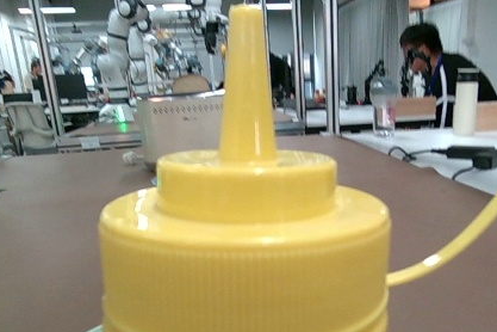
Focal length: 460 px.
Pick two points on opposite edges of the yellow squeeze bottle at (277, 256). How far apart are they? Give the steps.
Physical size ≈ 5.2 cm
Opposite edges: (103, 256), (387, 256)
Apparent size = 387 - 103 = 284 px
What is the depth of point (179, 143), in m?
1.120
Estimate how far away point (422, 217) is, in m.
0.674
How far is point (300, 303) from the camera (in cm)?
7.4
